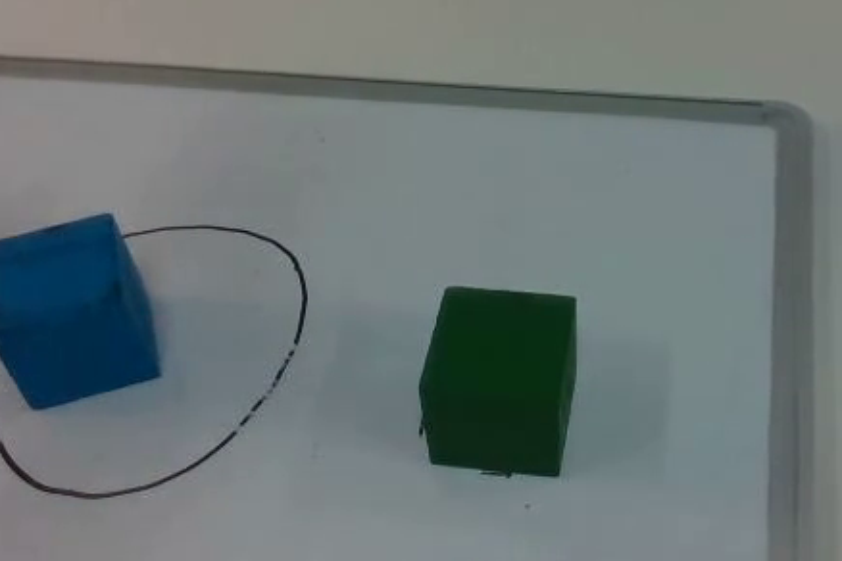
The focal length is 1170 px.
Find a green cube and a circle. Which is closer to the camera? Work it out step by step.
Green cube: at (498, 379), depth ≈ 39.5 cm
Circle: at (300, 321), depth ≈ 48.5 cm
Compare the depths: 39.5 < 48.5
Closer to the camera: green cube
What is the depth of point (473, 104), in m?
0.580
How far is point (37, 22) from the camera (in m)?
0.638
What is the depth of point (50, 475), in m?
0.437
